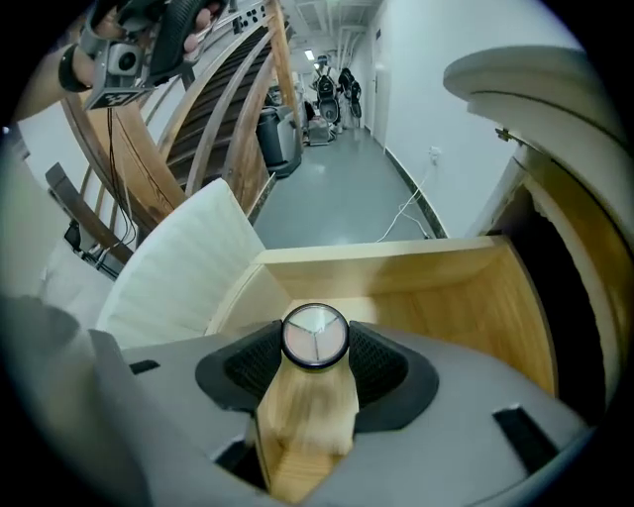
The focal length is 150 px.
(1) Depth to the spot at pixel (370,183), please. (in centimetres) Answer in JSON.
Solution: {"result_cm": 131.6}
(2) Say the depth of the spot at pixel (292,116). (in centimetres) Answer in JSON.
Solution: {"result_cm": 131.4}
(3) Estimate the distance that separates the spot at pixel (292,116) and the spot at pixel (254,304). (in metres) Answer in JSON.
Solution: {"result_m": 1.956}
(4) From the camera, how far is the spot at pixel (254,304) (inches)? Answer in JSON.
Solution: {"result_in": 5.2}
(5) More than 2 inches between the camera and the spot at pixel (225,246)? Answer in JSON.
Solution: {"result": true}
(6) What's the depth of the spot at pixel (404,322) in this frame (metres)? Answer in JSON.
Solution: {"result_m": 0.167}
